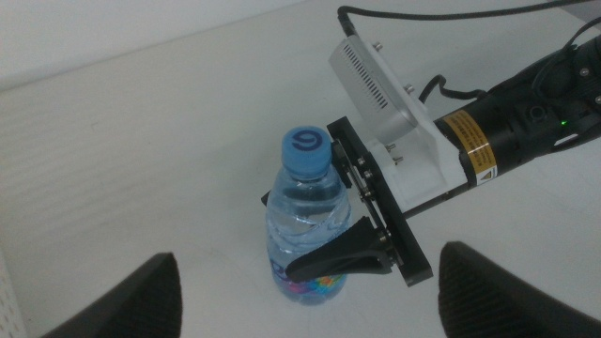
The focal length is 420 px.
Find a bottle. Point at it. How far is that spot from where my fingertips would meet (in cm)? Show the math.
Where the fingertips would meet: pixel (315, 279), depth ≈ 11.9 cm
Bottle: pixel (307, 217), depth ≈ 28.3 cm
Forward = object depth - fingertip depth = 28.3 - 11.9 = 16.4 cm
Right of the fingertips ≈ 0.0 cm
Down from the fingertips ≈ 0.1 cm
Distance = sqrt(forward^2 + right^2 + down^2) = sqrt(16.4^2 + 0.0^2 + 0.1^2) = 16.4 cm
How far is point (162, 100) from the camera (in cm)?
54.4
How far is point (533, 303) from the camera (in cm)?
8.4
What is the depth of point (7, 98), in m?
0.55
